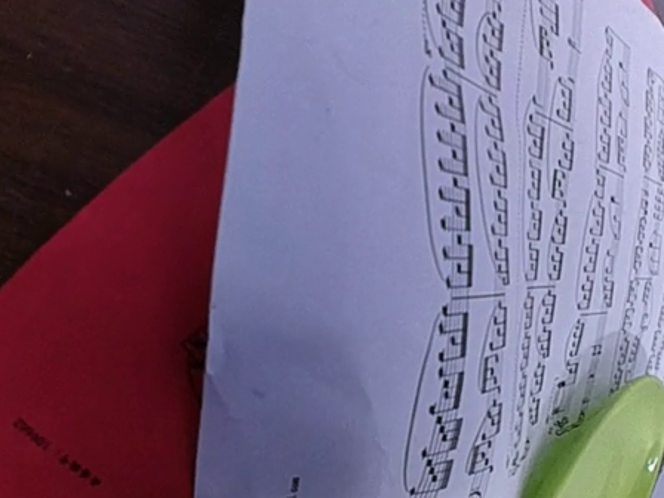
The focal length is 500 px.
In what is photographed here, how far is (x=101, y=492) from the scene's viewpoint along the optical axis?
76 mm

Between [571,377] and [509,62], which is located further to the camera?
[571,377]

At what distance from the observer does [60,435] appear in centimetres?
7.1

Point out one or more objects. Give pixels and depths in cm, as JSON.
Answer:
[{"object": "white page", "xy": [332, 283], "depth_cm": 9.6}, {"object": "red page", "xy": [80, 400], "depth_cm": 7.3}]

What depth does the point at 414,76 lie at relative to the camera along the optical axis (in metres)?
0.10

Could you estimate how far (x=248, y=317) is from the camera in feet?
0.29

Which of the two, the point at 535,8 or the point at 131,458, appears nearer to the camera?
the point at 131,458

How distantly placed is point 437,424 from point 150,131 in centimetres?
9.2

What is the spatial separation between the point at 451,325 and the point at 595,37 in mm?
125

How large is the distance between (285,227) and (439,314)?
1.76 inches

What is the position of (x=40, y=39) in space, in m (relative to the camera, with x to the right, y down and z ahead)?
(-0.046, -0.034, 0.066)

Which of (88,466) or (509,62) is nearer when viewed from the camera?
(88,466)

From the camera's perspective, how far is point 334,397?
98 mm

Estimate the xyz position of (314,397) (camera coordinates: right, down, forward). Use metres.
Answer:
(-0.003, 0.029, 0.096)

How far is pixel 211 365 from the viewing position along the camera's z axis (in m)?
0.09

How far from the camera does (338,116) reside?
0.09 meters

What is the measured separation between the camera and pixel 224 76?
85 mm

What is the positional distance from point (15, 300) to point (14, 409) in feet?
0.06
